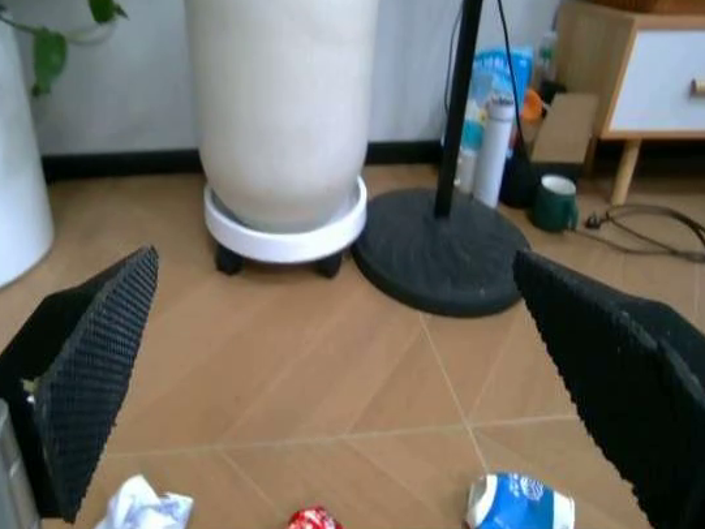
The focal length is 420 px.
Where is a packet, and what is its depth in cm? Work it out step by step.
Location: (519, 506)
Opposite edges: (467, 503), (574, 503)
Size in the image = 574 - 467 = 107 px
True size ~ 13.4 cm
Depth = focal length * true size / size in the image = 420 * 13.4 / 107 = 52.6 cm
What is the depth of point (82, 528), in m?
0.551
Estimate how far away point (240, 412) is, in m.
0.682
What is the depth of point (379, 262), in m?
0.898
